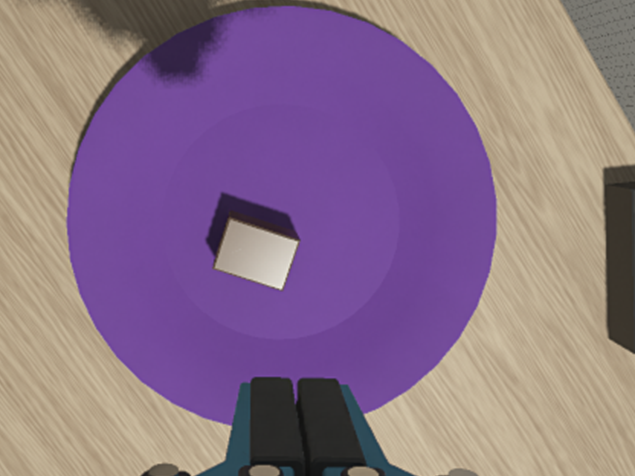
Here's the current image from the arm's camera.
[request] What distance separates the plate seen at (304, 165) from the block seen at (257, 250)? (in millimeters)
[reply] 67 millimeters.
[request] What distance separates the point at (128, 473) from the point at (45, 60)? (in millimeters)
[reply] 276 millimeters.
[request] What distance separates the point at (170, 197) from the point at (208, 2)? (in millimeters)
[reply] 121 millimeters.
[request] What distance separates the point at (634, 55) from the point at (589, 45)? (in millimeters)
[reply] 99 millimeters.
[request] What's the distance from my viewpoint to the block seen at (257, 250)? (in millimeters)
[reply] 404 millimeters.
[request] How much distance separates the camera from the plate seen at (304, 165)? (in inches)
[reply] 17.1 inches.
